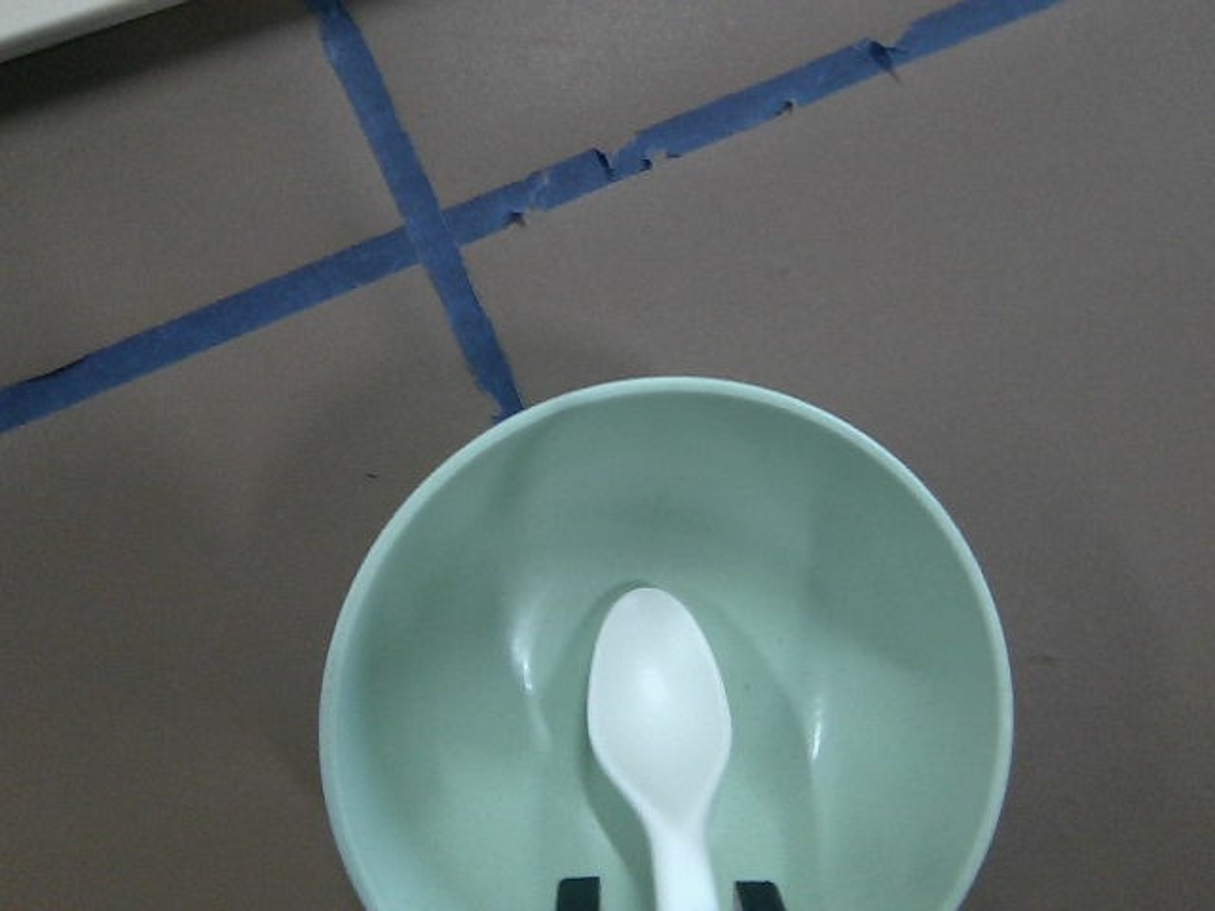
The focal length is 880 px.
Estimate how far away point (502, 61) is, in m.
0.222
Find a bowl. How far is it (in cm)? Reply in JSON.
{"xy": [828, 579], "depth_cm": 20.8}
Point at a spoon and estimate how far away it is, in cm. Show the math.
Position in the image: (676, 678)
Opposite edges: (593, 749), (729, 749)
Apparent size = 729 − 593 = 136 px
Physical size ≈ 2.9 cm
Depth = focal length × physical size / apparent size = 880 × 2.9 / 136 = 18.8 cm
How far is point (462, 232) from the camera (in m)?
0.220
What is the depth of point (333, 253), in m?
0.217
